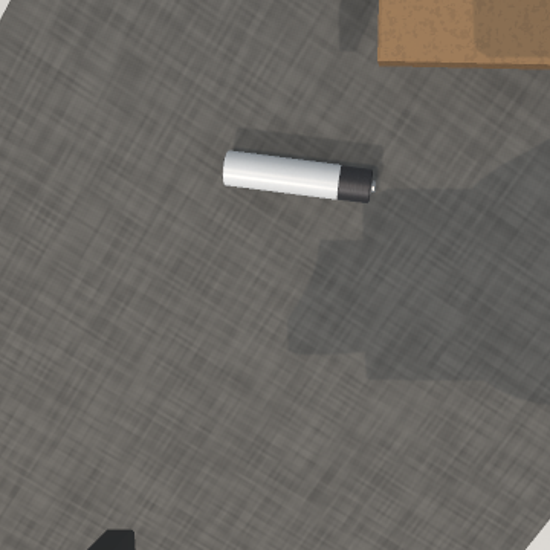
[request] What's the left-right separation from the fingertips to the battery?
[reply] left by 0.018 m
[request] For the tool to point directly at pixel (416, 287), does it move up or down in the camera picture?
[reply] up
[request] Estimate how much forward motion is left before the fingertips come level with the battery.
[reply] 0.093 m
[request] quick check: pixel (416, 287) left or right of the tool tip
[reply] right
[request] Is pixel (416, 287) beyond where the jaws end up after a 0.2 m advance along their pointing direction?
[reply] no
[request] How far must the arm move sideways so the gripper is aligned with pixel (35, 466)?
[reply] left by 0.110 m
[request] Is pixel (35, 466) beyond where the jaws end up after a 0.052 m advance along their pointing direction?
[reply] yes
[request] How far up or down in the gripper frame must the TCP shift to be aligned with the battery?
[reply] up by 0.064 m
